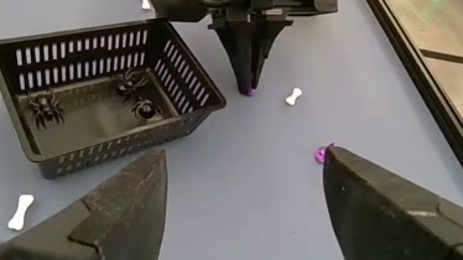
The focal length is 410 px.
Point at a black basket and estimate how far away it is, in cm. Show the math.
Position in the image: (73, 61)
Edges: (91, 29), (131, 152)
Size in the image = √((131 − 91)² + (152 − 29)²) = 129 px
Actual size ≈ 10.9 cm
Depth = focal length × actual size / size in the image = 410 × 10.9 / 129 = 34.6 cm
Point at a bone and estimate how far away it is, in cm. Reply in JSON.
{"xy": [26, 198], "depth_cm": 28.1}
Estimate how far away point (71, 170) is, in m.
0.30
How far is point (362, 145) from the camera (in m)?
0.42
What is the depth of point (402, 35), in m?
0.57
